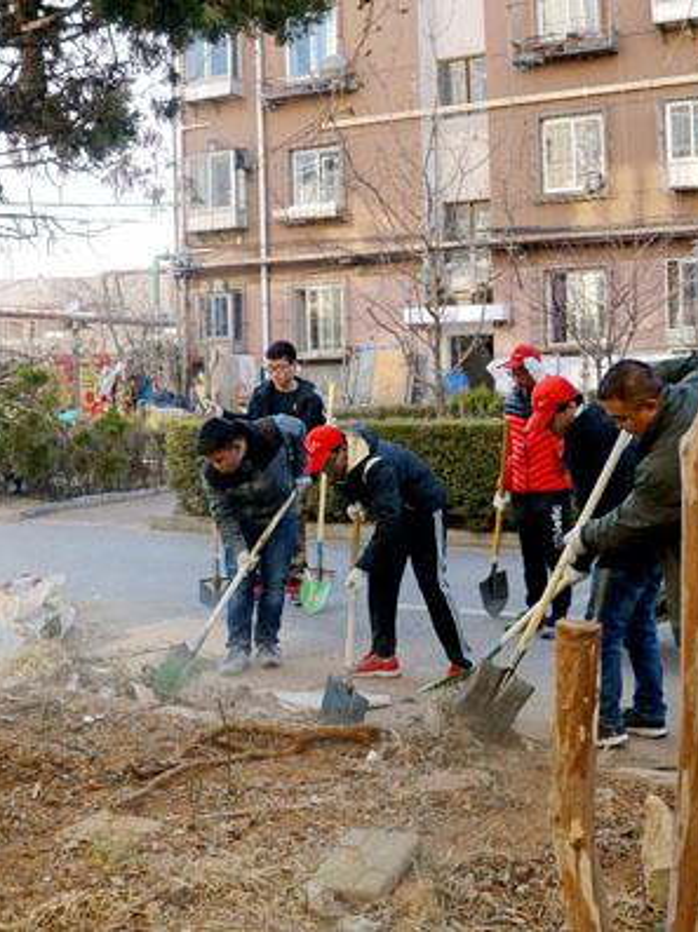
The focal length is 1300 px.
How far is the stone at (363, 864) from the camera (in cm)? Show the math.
Edges: (308, 895), (418, 835)
True span ≈ 35.1 cm
Span in pixels = √((418 - 308)² + (895 - 835)²) = 125 px
Distance from the camera = focal length × true span / span in pixels = 1300 × 35.1 / 125 = 365.0 cm
